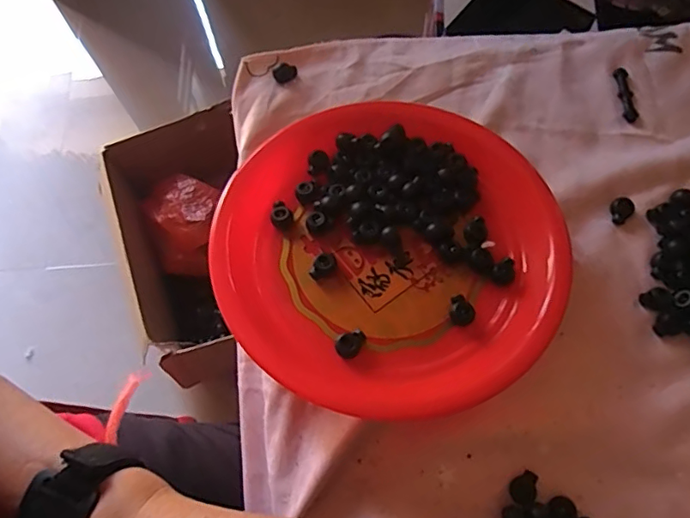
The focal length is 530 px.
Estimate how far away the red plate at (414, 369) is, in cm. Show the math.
Endpoints: (207, 259), (572, 259)
True size ≈ 28.4 cm
Size in pixels = 572 - 207 = 365 px
Depth = focal length × true size / size in pixels = 530 × 28.4 / 365 = 41.2 cm
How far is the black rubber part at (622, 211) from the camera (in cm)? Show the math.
Endpoints: (622, 196), (622, 225)
True size ≈ 2.4 cm
Size in pixels = 225 - 196 = 29 px
Depth = focal length × true size / size in pixels = 530 × 2.4 / 29 = 43.9 cm
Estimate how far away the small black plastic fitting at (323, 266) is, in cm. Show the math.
Endpoints: (323, 252), (323, 279)
True size ≈ 2.0 cm
Size in pixels = 279 - 252 = 27 px
Depth = focal length × true size / size in pixels = 530 × 2.0 / 27 = 39.3 cm
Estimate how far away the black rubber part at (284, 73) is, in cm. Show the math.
Endpoints: (273, 78), (296, 67)
True size ≈ 2.4 cm
Size in pixels = √((296 - 273)² + (78 - 67)²) = 25 px
Depth = focal length × true size / size in pixels = 530 × 2.4 / 25 = 50.9 cm
